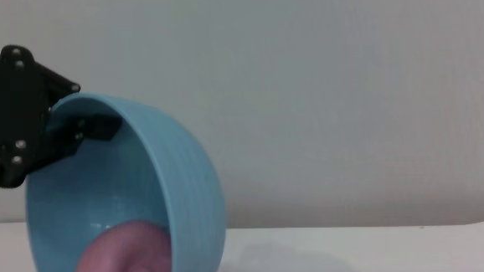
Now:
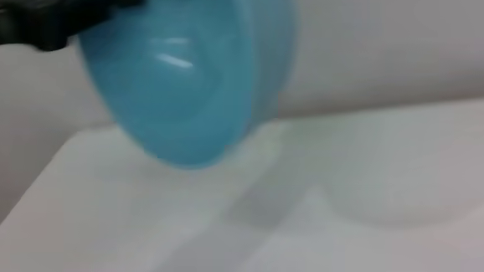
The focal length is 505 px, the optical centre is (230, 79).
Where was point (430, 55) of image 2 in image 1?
[307, 190]
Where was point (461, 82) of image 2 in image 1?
[330, 219]
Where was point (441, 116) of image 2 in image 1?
[307, 241]
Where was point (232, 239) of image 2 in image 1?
out of view
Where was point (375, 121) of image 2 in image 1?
[254, 241]
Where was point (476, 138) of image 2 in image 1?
[329, 261]
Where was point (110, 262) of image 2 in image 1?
out of view
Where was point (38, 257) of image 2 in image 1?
out of view
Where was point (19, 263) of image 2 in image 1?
out of view
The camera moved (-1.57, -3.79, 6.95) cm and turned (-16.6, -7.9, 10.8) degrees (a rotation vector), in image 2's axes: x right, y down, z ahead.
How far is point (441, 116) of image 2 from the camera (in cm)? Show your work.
Match in image 1: (307, 241)
Lens distortion: small
With the camera's turn undone = (307, 241) rotated by (16.6, 7.9, -10.8) degrees = (391, 69)
Shift in x = 391 - 441 = -50 px
Pixels from centre = 391 - 230 = 161 px
Depth = (focal length * move right - pixels from centre * move ahead) / shift = (505 * (-1.57) - 161 * 6.95) / (-50) = (-792.85 - 1118.95) / (-50) = -1911.8 / (-50) = 38.2 cm
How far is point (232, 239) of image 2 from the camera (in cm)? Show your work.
Match in image 1: out of view, so can't triangulate
Depth ~ 42.5 cm
